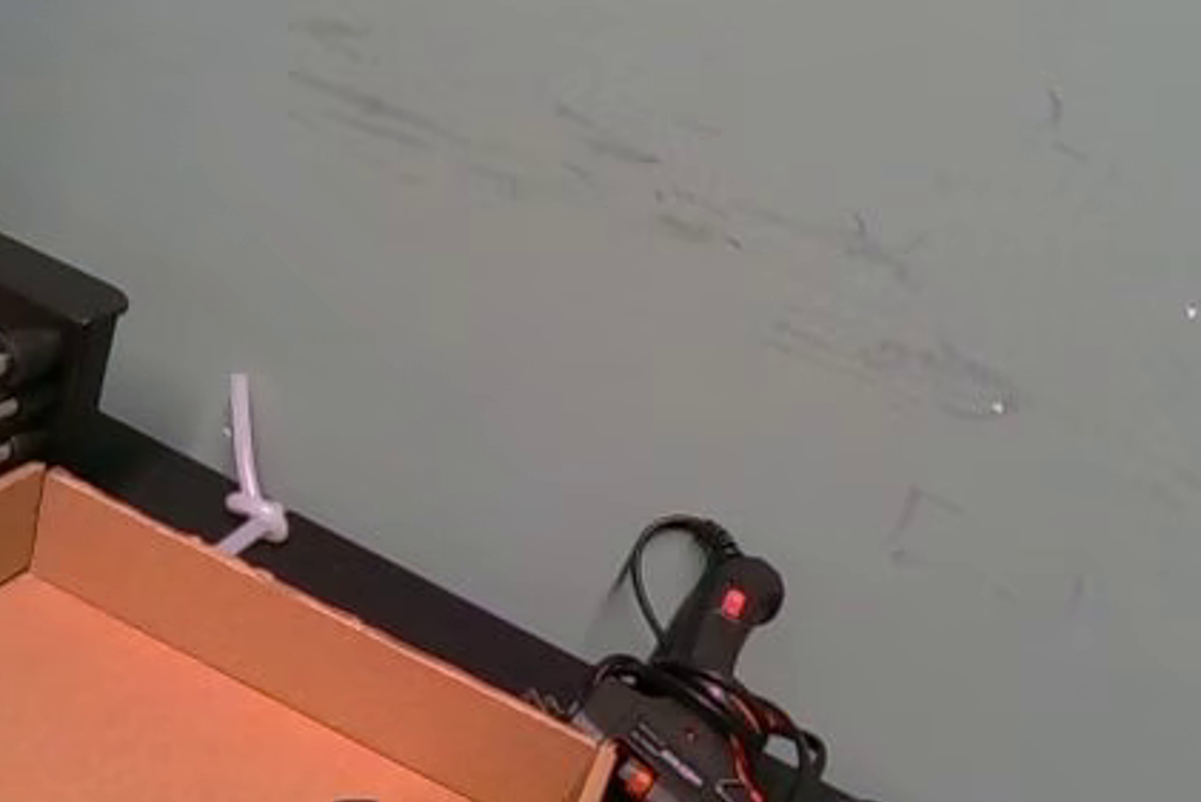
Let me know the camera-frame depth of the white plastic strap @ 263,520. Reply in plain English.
The distance from the camera to the white plastic strap @ 263,520 comes out to 41.8 cm.
